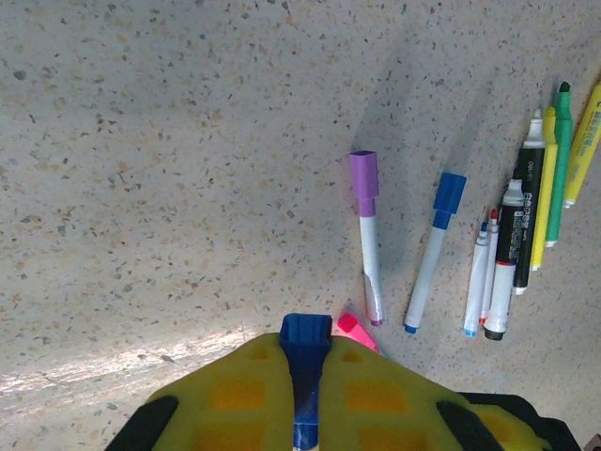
Width of the blue cap near x=452, y=185 please. Give it in cm. Leave out the unit. 1.4
the purple cap near x=363, y=160, width
Give it in cm. Leave out the unit. 1.3
Of the purple cap near x=363, y=160 and the yellow highlighter near x=549, y=115, which lies nearer to the camera? purple cap
Could you tell me how long the purple cap near x=363, y=160 is in the real world, in cm? Leave out the unit. 3.6
